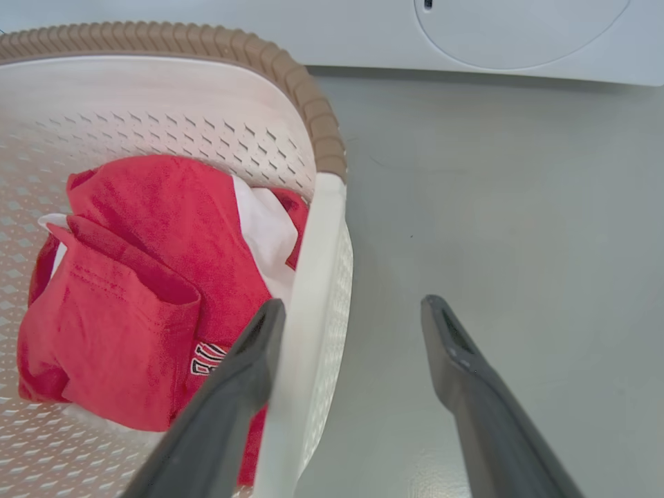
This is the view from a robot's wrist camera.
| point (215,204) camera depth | 7.9 in |
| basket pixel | (111,90) |
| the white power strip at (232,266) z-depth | Not in the image |
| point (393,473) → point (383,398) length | 1.9 in |
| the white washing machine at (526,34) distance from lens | 7.5 in |
